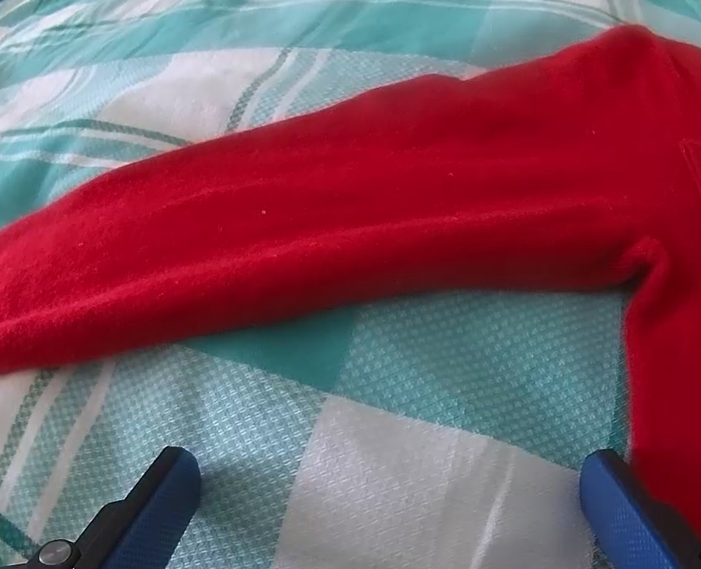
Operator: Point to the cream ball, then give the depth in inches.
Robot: No cream ball in this image
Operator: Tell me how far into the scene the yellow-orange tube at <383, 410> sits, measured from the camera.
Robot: Yellow-orange tube not visible
